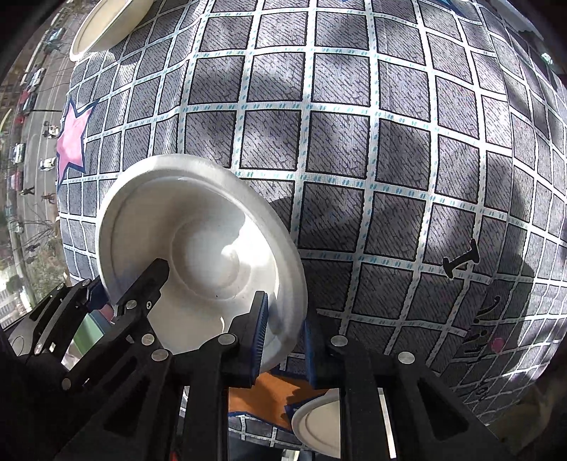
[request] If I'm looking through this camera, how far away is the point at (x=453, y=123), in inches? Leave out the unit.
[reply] 4.9
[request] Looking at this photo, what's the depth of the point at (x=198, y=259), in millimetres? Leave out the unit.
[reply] 137
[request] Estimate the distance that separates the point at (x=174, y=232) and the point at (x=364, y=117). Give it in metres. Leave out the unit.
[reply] 0.161
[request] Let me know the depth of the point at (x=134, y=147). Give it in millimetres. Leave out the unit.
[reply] 186
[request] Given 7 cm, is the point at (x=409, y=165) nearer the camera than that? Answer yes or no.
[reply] no
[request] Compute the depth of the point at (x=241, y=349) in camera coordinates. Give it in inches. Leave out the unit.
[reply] 2.9
